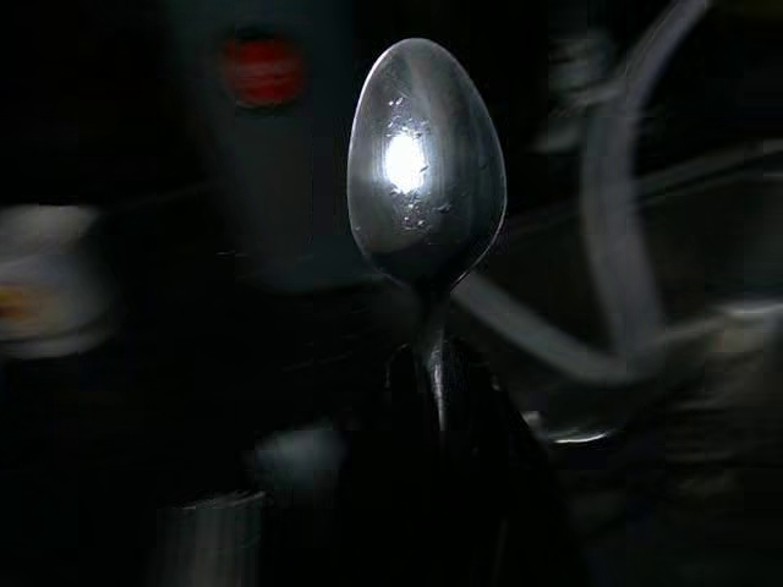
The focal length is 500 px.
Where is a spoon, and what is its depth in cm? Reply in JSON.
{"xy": [425, 158], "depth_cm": 12.4}
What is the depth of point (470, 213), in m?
0.125
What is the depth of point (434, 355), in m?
0.098
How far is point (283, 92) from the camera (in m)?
0.300
